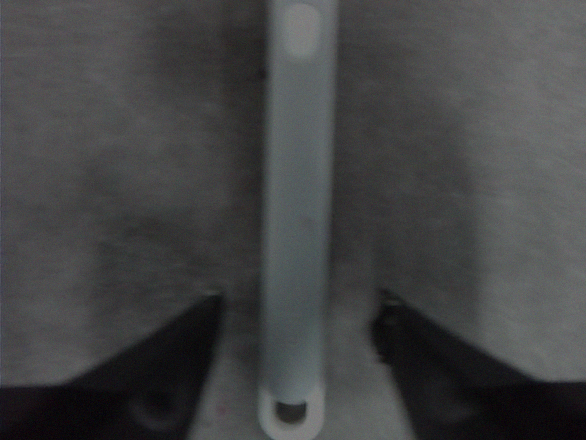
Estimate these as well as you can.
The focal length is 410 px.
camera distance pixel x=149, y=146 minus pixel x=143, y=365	5.1 cm
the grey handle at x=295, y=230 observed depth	12.3 cm
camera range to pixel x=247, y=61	14.2 cm
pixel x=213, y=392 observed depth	13.4 cm
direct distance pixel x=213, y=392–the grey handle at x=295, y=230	6.0 cm
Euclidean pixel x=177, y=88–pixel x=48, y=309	8.2 cm
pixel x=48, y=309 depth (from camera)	13.1 cm
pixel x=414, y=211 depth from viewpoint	14.2 cm
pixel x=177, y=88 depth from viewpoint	14.0 cm
